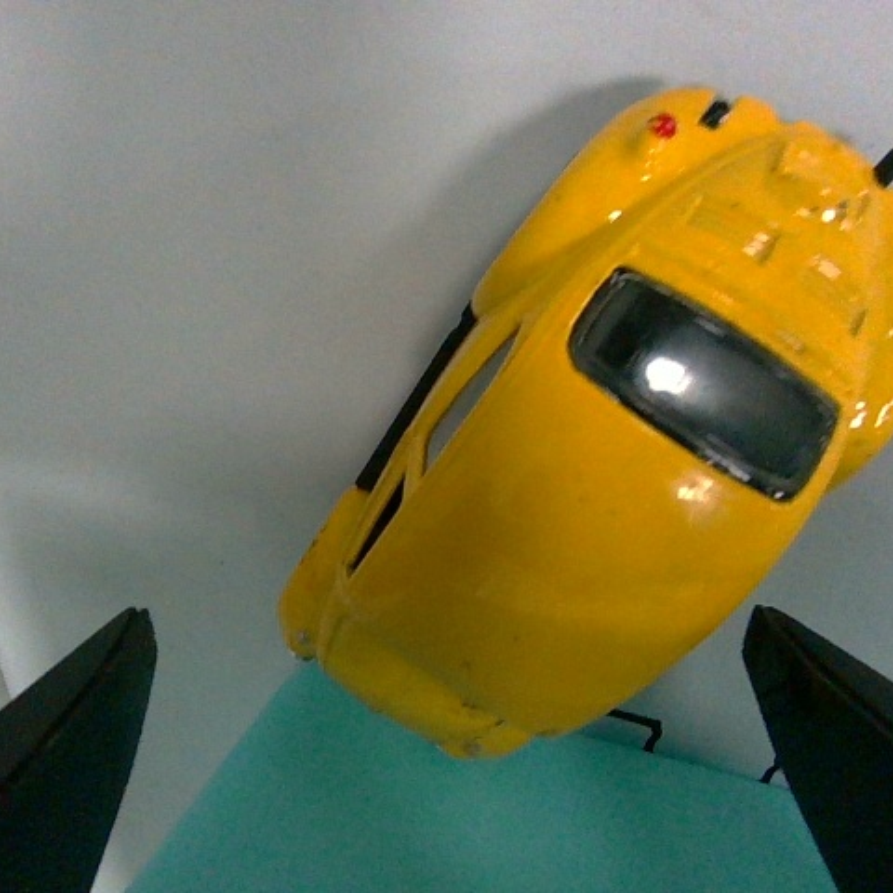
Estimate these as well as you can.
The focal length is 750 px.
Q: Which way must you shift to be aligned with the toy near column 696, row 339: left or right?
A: Right
